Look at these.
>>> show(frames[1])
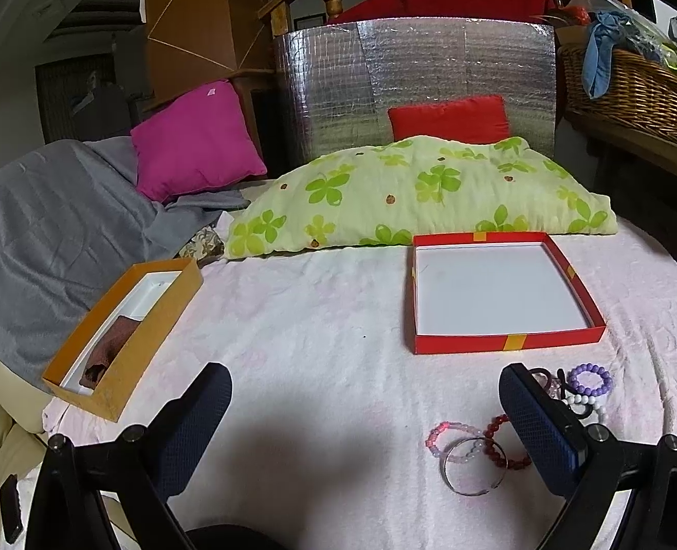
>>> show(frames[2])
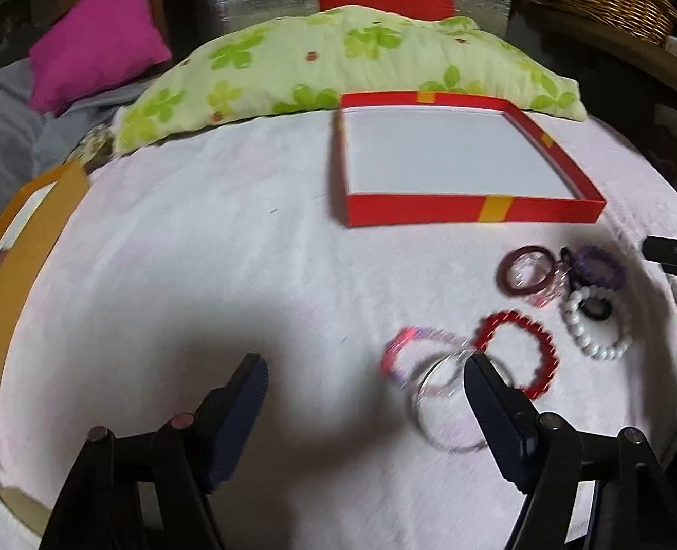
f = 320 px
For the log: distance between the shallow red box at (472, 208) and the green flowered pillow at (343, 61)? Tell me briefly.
Straight line: 336 mm.
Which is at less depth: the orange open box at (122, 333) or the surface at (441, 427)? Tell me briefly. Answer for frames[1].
The surface at (441, 427), I think.
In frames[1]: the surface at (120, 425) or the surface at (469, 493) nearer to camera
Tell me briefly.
Looks like the surface at (469, 493).
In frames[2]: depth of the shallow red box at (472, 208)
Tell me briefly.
242 mm from the camera.
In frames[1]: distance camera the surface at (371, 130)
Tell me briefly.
1072 mm.
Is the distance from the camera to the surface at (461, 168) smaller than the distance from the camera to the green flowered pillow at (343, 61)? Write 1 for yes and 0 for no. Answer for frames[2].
1
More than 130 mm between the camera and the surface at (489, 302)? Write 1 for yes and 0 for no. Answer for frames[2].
1
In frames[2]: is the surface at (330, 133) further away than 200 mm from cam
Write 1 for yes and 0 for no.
1
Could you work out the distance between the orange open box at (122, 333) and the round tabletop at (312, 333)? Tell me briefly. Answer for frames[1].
roughly 343 mm
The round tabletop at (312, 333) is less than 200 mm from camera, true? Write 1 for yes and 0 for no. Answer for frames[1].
0
